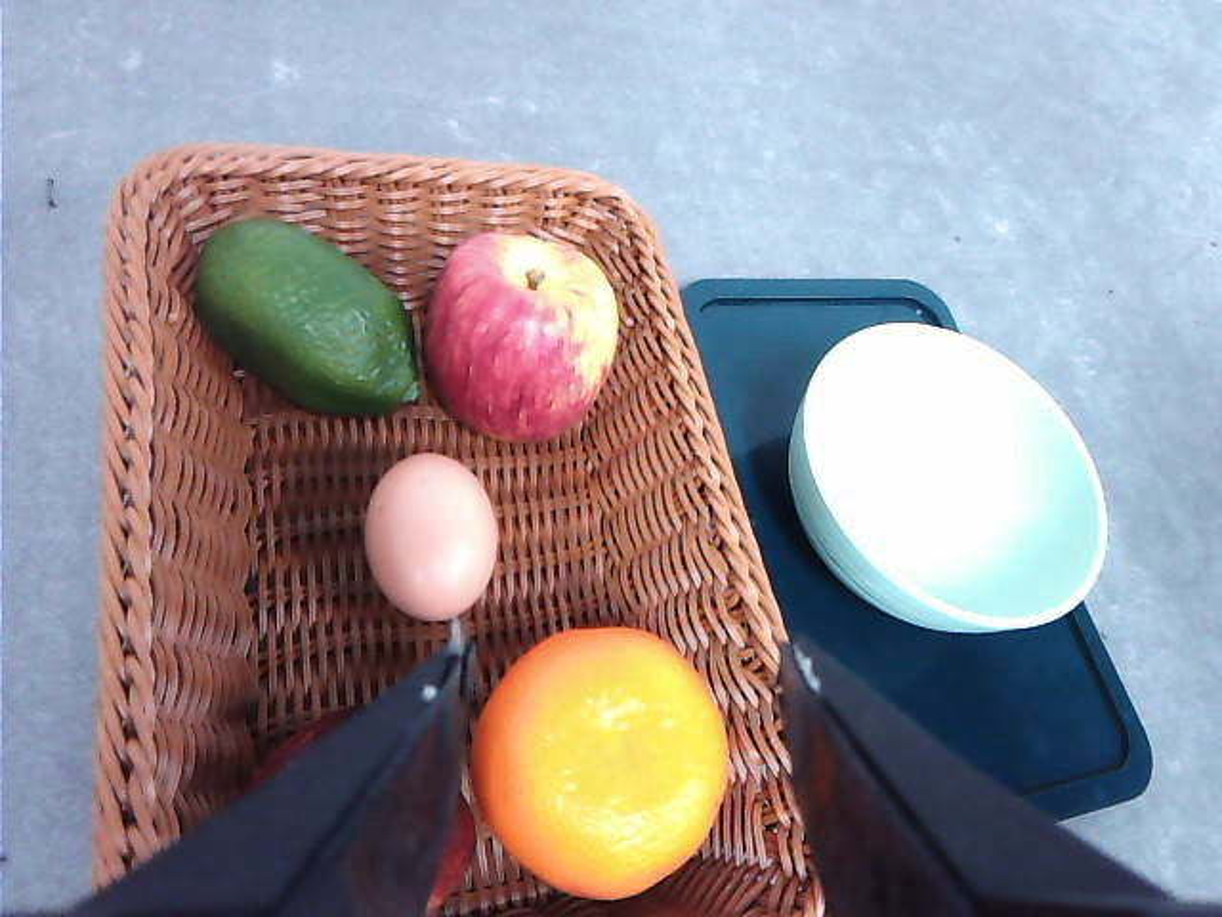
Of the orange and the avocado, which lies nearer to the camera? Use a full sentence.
Checking the orange against the avocado, the one with less depth is the orange.
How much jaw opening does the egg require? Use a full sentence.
Edge to edge, the egg spans 4.3 centimeters.
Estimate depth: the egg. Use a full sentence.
The camera is separated from the egg by 28.5 centimeters.
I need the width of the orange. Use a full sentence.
Measured across, the orange comes to 7.4 centimeters.
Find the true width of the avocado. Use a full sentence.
Measured across, the avocado comes to 5.2 centimeters.
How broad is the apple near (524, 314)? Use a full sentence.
To grasp the apple near (524, 314), the gripper must open about 6.8 centimeters.
